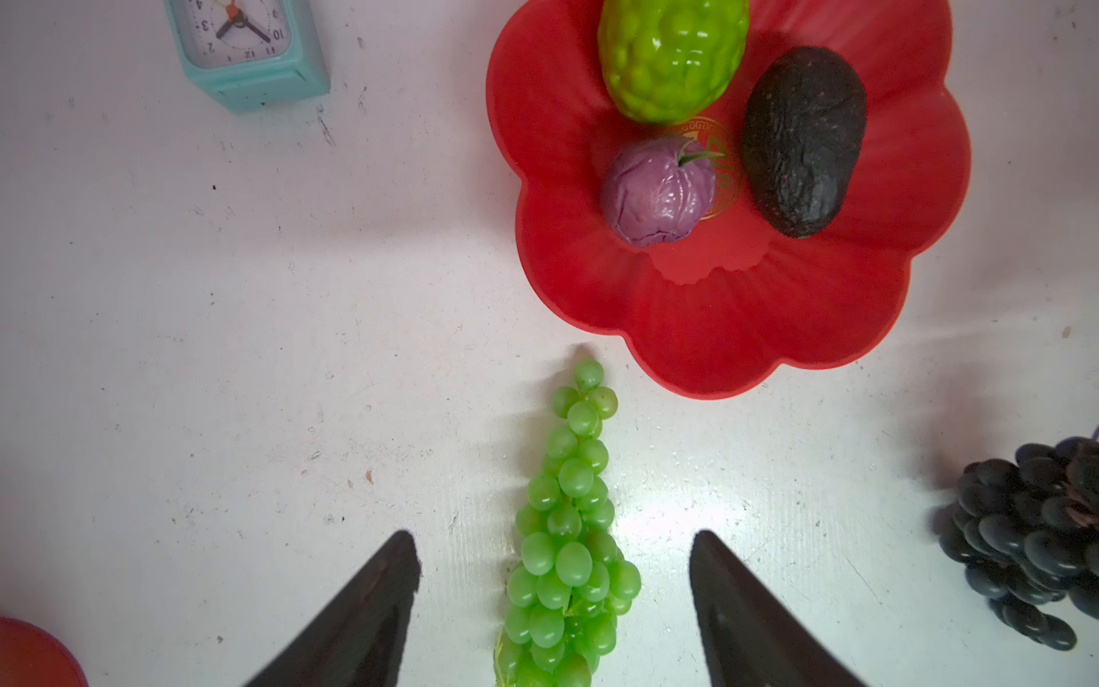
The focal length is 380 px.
1. For someone facing the lens head-on, which arm, left or right, could reach the black avocado without crossing their body?
left
2. Which side edge of the frame is the red flower-shaped fruit bowl located at (734, 301) closest to: right or left?
right
